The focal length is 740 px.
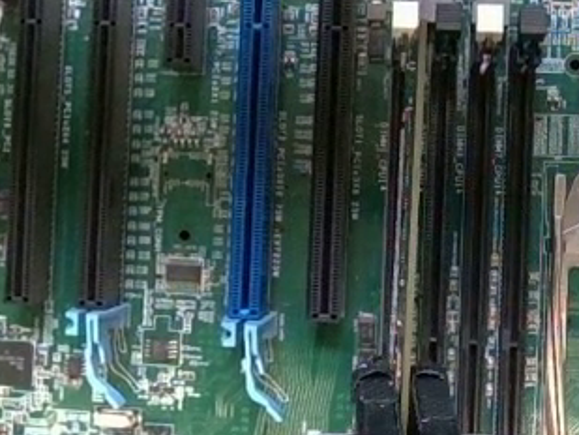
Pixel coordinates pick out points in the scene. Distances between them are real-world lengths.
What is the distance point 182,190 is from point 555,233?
0.326 ft

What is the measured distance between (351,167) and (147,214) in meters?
0.057

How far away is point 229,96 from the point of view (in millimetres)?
201

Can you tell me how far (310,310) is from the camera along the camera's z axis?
0.193m

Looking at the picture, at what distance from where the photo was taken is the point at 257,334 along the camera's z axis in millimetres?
190

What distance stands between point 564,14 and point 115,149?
0.125 meters

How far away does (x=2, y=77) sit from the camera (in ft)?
0.683

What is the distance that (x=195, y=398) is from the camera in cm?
20.3

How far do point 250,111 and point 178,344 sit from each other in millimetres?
66

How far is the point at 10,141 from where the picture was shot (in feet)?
0.682

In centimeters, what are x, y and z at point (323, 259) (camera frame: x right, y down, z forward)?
(0.9, 1.1, 19.3)

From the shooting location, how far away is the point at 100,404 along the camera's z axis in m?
0.207

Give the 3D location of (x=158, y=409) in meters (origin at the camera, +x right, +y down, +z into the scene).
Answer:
(-0.035, 0.052, 0.204)

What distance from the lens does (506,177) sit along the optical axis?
18.8 cm

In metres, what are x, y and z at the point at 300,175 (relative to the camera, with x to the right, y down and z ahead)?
(0.003, -0.011, 0.198)

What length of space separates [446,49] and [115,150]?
3.62 inches

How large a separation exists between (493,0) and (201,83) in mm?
81

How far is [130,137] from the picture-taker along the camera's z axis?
8.05 inches
